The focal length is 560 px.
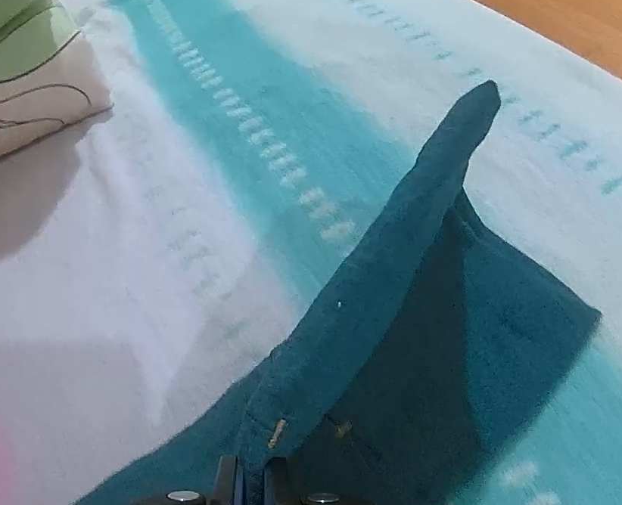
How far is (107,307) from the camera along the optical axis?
0.967 ft

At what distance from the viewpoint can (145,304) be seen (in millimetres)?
290

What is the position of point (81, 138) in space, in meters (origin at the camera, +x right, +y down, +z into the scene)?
(-0.172, -0.092, 0.405)

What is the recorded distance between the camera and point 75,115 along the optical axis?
40.5 centimetres

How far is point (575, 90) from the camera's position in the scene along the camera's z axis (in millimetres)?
336

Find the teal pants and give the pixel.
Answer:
(408, 298)

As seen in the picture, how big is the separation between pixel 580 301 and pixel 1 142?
1.319 feet

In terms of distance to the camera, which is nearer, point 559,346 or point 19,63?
point 559,346

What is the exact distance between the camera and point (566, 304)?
0.242 meters

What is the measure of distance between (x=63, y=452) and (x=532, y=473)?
8.43 inches

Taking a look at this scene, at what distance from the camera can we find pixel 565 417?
0.211 m

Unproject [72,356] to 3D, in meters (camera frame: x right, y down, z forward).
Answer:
(-0.126, 0.053, 0.279)

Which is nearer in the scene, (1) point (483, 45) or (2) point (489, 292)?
(2) point (489, 292)

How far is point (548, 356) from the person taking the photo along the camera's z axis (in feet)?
0.751

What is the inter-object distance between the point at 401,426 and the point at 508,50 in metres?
0.285

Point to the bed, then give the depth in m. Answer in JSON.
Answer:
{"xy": [22, 314], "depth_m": 0.307}

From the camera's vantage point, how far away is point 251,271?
0.289m

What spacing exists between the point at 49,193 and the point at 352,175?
0.702 ft

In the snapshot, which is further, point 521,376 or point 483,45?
point 483,45
